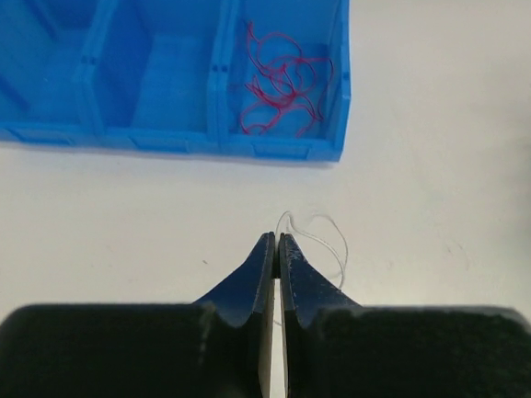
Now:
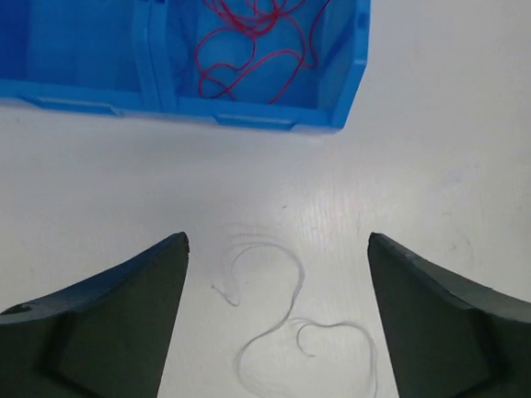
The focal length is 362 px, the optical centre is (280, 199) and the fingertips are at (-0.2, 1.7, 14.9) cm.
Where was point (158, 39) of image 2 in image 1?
[222, 89]
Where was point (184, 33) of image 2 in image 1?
[233, 107]
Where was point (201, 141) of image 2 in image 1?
[244, 173]
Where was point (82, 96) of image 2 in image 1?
[170, 135]
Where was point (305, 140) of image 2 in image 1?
[318, 171]
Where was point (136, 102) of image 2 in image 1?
[204, 138]
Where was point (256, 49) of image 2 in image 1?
[280, 114]
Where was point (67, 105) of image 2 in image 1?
[158, 146]
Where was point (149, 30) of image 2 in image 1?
[217, 85]
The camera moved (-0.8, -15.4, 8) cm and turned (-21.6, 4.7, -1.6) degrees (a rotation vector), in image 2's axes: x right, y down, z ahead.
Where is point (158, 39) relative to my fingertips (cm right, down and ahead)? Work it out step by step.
In image 1: (222, 89)
Lens distortion: small
Corrected for the turn = (222, 89) rotated by (21.6, -4.7, 1.6) degrees = (180, -96)
Parallax in y = -96 - 39 = -135 px
Pixels from centre = -96 - 199 = -295 px
Depth = (focal length * move down - pixels from centre * move ahead) / parallax = (362 * (-15.4) - (-295) * 8) / (-135) = (-5574.8 - (-2360)) / (-135) = -3214.8 / (-135) = 23.8 cm
Right of the camera ≈ -8.1 cm
Down from the camera ≈ -10.7 cm
Offset = (right, down, depth) - fingertips = (-8.1, -10.7, 23.8) - (-0.2, 1.7, 14.9) = (-7.9, -12.4, 8.9) cm
Is that point where the fingertips would close? no
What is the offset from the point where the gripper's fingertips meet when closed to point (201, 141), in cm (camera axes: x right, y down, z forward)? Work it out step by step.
In image 1: (244, 173)
Lens distortion: small
Corrected for the turn = (244, 173) rotated by (21.6, -4.7, 1.6) degrees = (211, 22)
Parallax in y = 22 - 141 = -119 px
Pixels from centre = 22 - 199 = -177 px
Depth = (focal length * move down - pixels from centre * move ahead) / parallax = (362 * (-15.4) - (-177) * 8) / (-119) = (-5574.8 - (-1416)) / (-119) = -4158.8 / (-119) = 34.9 cm
Right of the camera = (x - centre x) * depth / focal length = (201 - 280) * 34.9 / 362 = -7.6 cm
Down from the camera = (y - centre y) * depth / focal length = (141 - 199) * 34.9 / 362 = -5.6 cm
Offset = (right, down, depth) - fingertips = (-7.6, -5.6, 34.9) - (-0.2, 1.7, 14.9) = (-7.4, -7.3, 20.0) cm
Is that point where the fingertips would close? no
